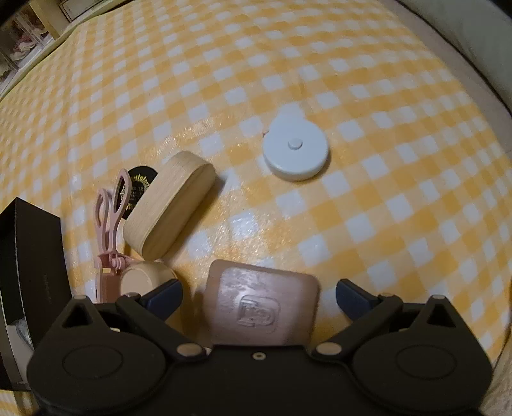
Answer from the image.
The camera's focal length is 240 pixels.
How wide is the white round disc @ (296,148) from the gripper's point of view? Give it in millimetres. The width across the white round disc @ (296,148) works out to 52 millimetres.
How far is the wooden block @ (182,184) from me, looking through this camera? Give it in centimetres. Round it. In camera coordinates, the wooden block @ (182,184) has a depth of 15 centimetres.
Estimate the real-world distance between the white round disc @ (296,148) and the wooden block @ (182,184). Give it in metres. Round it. From the white round disc @ (296,148) to the wooden block @ (182,184) it is 0.09 metres.
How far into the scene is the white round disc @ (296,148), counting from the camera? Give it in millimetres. The white round disc @ (296,148) sits 175 millimetres from the camera.
